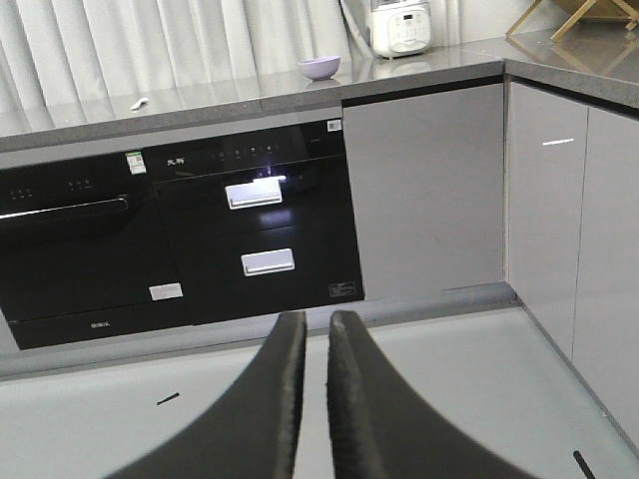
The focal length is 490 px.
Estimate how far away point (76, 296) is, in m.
1.607
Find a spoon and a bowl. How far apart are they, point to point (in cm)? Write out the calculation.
Spoon: at (140, 103), depth ≈ 157.4 cm
Bowl: at (319, 68), depth ≈ 148.0 cm
Offset across the image ≈ 57.3 cm
Depth offset = 157.4 − 148.0 = 9.4 cm
Total distance = √(offset across the image² + depth offset²) = √(57.3² + 9.4²) = 58.1 cm
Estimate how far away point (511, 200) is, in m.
1.481
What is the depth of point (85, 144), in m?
1.415
